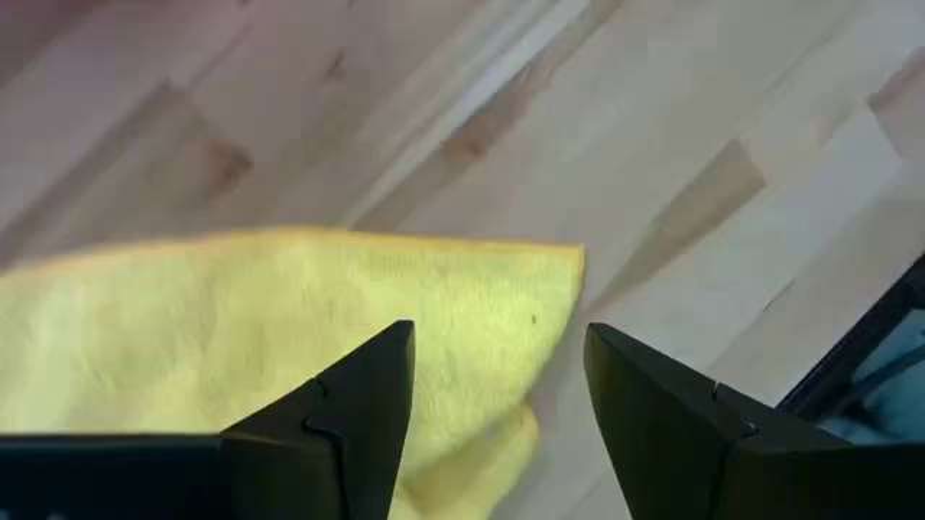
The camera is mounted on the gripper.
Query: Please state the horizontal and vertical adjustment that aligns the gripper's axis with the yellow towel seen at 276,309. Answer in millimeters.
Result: left: 84, down: 23
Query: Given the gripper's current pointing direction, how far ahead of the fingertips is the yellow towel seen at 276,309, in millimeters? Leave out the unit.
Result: 68
